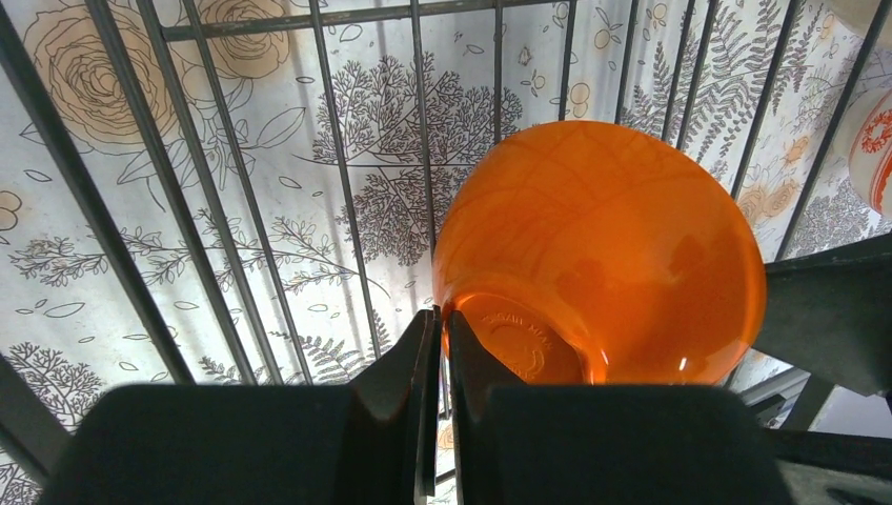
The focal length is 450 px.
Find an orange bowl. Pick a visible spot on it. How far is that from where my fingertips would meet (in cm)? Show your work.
Where the fingertips would meet: at (441, 314), depth ≈ 14.9 cm
Orange bowl: at (610, 253), depth ≈ 12.3 cm
Ahead = object depth − fingertip depth = 12.3 − 14.9 = -2.6 cm
Right of the fingertips ≈ 4.7 cm
Down from the fingertips ≈ -2.0 cm
Distance = √(ahead² + right² + down²) = √((-2.6)² + 4.7² + (-2.0)²) = 5.7 cm
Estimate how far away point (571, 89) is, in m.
0.205
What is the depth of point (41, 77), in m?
0.124
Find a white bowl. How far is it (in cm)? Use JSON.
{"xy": [872, 137], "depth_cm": 29.0}
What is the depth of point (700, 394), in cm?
3.3
